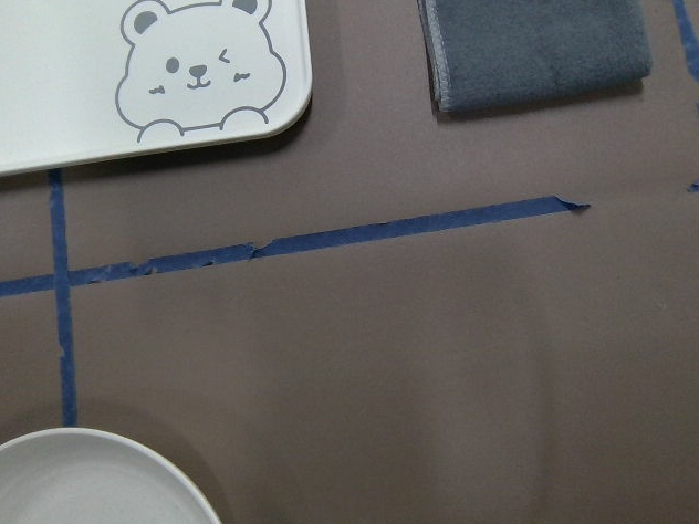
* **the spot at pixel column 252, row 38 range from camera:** 12.8 inches.
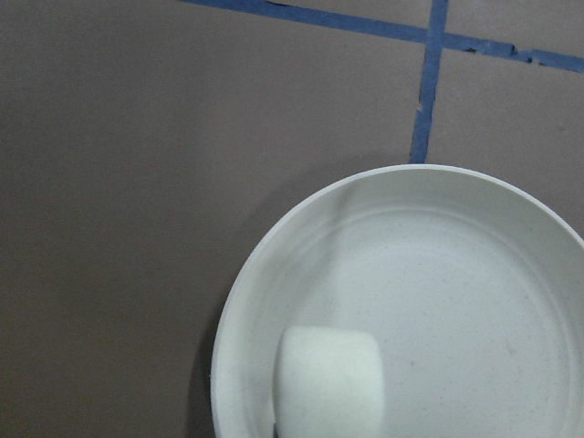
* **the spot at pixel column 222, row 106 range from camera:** 9.6 inches.
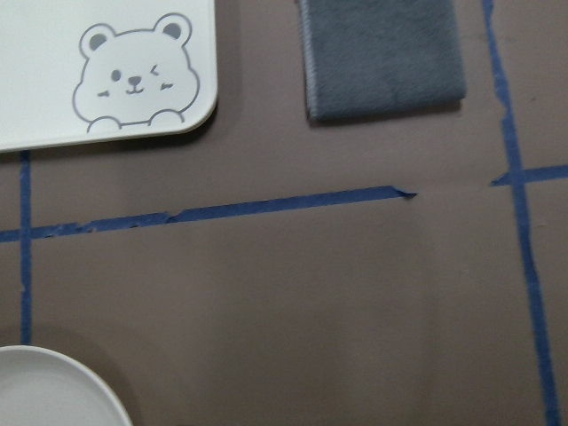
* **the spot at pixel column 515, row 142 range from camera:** 12.1 inches.
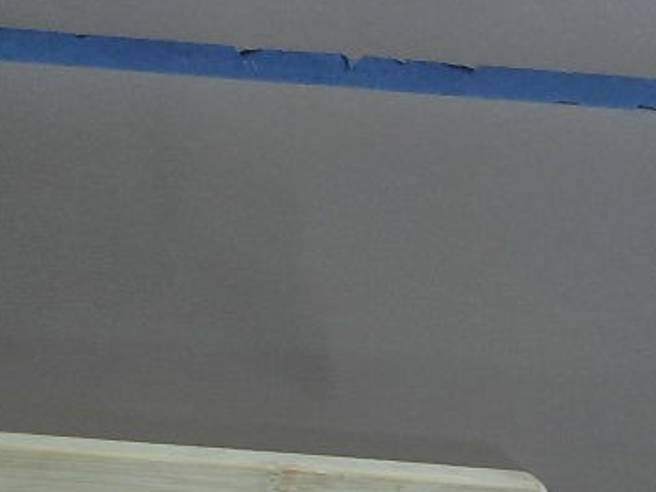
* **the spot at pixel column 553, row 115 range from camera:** 9.7 inches.
